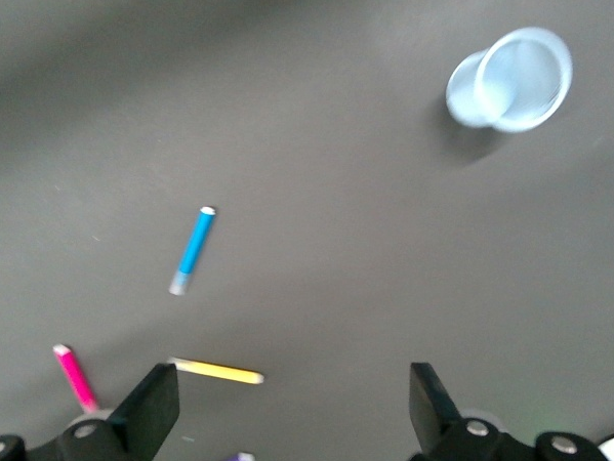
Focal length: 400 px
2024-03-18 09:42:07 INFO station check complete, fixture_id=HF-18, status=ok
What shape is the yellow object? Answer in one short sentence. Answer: It is long, thin and straight, like a stick.
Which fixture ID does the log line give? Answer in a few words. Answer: HF-18
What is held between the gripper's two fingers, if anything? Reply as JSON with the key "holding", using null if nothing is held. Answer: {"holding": null}
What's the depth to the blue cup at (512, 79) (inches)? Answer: approx. 17.9 inches
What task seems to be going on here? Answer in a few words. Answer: Possibly putting markers into a cup
